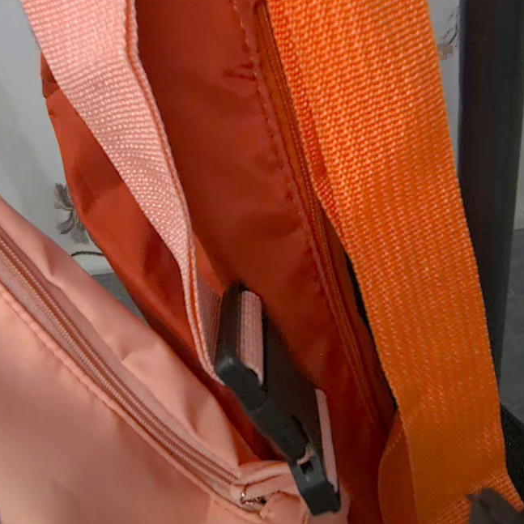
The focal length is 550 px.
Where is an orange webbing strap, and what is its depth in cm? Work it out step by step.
Pixel: (340, 87)
Endpoints: (309, 164), (448, 132)
Size in the image = √((448 − 309)² + (164 − 132)²) = 143 px
True size ≈ 3.3 cm
Distance from the camera = focal length × true size / size in the image = 550 × 3.3 / 143 = 12.7 cm
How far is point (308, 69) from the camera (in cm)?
12.0
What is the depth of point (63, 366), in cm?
19.8
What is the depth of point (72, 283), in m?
0.201
